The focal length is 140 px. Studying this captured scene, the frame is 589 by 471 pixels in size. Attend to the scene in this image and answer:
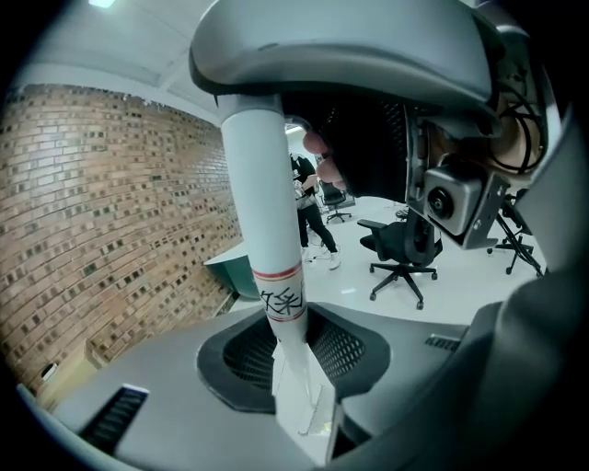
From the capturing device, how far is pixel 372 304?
3.235 ft

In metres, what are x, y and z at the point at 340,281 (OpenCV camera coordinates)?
(0.533, 0.556, 1.387)

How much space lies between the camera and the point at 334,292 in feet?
4.153

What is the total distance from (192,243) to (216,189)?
0.846 meters

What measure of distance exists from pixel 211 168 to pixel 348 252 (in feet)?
7.377

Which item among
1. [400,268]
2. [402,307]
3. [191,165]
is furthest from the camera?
[191,165]

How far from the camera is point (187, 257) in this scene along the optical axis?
1.122m

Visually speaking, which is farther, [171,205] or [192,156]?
[192,156]

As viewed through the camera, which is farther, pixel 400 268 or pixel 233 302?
pixel 233 302

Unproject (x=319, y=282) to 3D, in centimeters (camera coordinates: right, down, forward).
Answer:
(33.3, 59.6, 148.9)

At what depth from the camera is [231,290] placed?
1566mm

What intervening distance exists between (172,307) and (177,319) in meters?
0.110

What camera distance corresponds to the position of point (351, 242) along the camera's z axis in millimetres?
2156

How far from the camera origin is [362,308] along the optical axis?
0.985 m

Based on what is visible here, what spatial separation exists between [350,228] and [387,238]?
1862 millimetres

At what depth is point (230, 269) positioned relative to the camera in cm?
114.9

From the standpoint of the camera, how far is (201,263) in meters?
1.260
